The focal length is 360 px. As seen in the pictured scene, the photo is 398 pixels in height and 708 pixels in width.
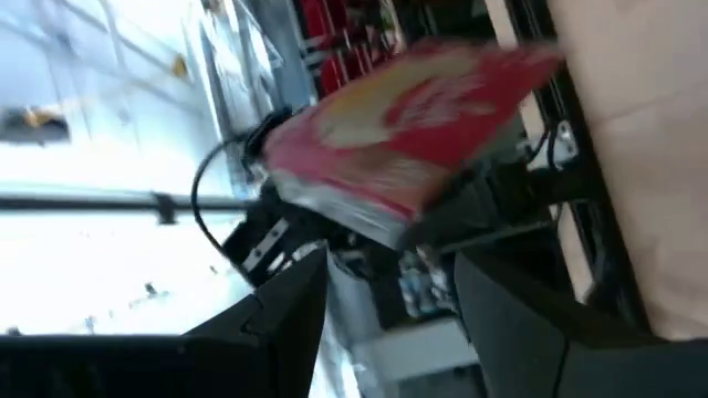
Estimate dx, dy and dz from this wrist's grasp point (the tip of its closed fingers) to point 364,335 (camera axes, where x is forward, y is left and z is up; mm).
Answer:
(4796, -115, -1817)

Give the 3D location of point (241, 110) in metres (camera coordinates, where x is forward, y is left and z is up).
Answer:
(4.422, 1.406, 1.136)

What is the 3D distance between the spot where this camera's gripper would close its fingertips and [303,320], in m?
0.040

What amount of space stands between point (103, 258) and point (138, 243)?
317mm

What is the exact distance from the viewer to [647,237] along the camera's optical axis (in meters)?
0.421

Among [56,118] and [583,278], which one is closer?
[583,278]

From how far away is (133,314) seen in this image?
2516 mm

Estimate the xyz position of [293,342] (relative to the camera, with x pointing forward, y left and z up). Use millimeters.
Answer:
(70, 12, -27)

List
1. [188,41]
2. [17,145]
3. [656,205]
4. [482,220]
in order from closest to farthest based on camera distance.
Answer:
[656,205], [482,220], [17,145], [188,41]

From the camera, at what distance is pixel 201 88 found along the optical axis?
403.0 centimetres

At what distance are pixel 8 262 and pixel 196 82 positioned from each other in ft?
8.972

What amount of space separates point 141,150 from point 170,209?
1305 millimetres

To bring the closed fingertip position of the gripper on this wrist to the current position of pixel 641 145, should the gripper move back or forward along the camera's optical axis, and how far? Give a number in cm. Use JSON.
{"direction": "forward", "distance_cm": 28.0}

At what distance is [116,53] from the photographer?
293.4 cm

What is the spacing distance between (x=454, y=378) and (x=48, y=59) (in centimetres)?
563.6

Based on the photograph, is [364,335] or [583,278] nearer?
[583,278]

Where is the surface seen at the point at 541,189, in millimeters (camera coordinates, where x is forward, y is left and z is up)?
(499, -261, 17)

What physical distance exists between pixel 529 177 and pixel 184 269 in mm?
3192

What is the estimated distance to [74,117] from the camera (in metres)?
2.424

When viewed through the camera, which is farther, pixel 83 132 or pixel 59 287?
pixel 83 132

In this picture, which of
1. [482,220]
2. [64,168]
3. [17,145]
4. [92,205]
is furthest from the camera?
[64,168]

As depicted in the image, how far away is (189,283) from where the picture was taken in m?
3.141

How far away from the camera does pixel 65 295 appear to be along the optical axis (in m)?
2.072

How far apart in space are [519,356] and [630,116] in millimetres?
439

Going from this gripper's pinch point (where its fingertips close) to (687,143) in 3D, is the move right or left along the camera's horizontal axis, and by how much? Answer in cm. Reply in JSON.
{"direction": "right", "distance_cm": 29.9}

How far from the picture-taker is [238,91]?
4.421 meters

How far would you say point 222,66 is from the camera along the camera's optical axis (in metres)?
4.308
